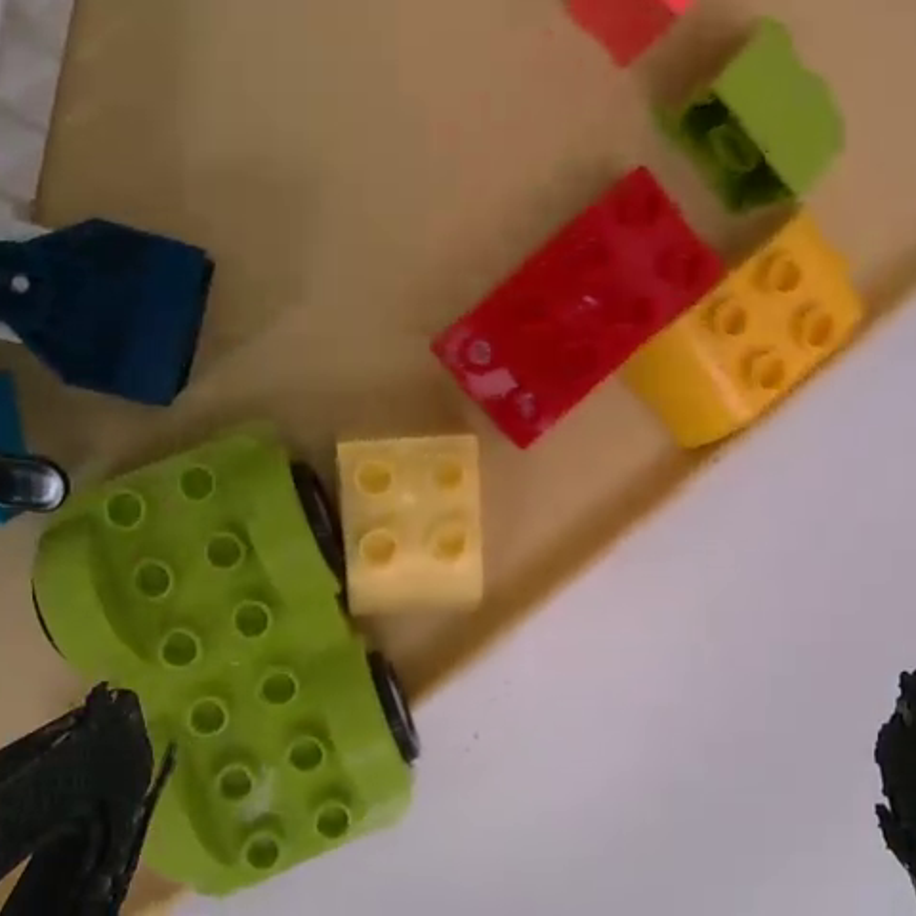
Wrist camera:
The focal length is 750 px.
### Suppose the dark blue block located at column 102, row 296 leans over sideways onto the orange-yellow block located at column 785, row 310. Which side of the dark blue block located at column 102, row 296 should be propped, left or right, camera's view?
Right.

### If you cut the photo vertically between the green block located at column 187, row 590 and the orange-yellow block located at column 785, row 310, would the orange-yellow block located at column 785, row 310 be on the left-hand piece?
No.

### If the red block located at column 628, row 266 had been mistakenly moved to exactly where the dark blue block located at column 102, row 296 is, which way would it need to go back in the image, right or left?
Right.

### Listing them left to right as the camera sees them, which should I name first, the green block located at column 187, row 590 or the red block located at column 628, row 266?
The green block.

